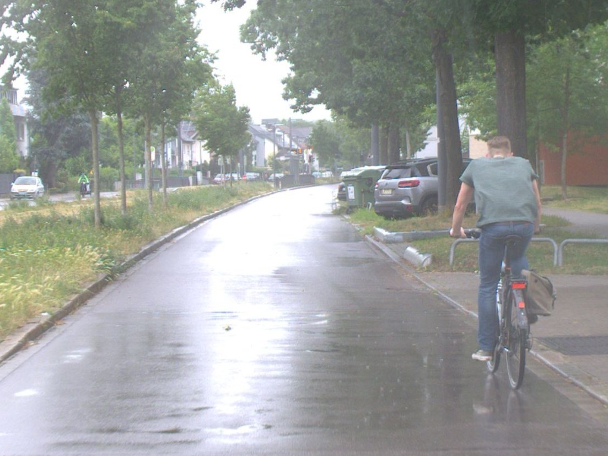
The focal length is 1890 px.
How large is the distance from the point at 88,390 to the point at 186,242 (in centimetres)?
2575

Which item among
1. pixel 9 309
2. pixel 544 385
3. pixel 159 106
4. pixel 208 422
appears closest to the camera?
pixel 208 422

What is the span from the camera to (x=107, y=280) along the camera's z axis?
940 inches

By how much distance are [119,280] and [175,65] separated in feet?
58.3

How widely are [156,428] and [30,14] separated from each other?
25466 mm

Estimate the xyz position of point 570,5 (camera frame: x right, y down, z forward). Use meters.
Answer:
(4.09, -3.38, 28.95)

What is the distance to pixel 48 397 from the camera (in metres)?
12.6

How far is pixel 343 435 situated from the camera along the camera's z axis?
10.6 metres

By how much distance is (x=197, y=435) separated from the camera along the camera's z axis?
1073cm

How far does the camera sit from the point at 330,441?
10.4 m

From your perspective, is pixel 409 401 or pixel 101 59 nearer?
pixel 409 401

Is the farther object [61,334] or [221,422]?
[61,334]

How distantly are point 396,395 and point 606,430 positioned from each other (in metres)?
1.92

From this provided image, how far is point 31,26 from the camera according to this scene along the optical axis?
3527 centimetres

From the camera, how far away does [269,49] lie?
215 feet

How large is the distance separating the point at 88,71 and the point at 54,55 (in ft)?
4.27

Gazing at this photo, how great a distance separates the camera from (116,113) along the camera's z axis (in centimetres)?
3632

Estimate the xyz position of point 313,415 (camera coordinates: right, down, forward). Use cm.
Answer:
(6, 114, 1159)

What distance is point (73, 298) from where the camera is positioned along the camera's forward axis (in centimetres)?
2037

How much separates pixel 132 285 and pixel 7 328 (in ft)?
25.7

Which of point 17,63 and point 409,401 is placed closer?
point 409,401

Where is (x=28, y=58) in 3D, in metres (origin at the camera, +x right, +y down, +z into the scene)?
(-5.24, -3.21, 35.90)

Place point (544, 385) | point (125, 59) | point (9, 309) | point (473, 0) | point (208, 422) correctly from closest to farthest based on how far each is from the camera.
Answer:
point (208, 422)
point (544, 385)
point (9, 309)
point (473, 0)
point (125, 59)
